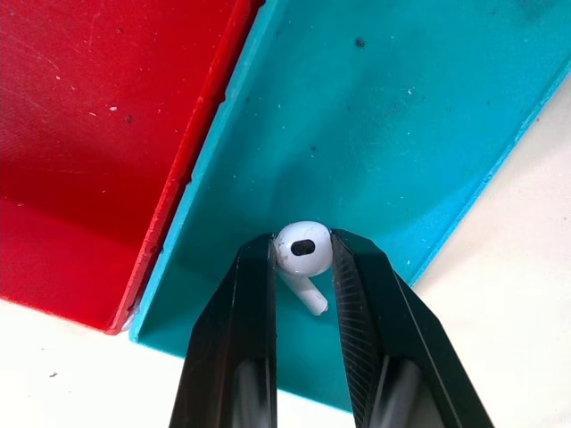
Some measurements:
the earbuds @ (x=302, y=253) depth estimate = 9.3 centimetres
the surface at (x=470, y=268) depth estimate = 12.5 centimetres
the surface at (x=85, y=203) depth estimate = 10.4 centimetres
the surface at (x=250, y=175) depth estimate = 10.1 centimetres
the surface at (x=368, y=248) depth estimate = 8.2 centimetres
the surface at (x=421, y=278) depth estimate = 12.4 centimetres
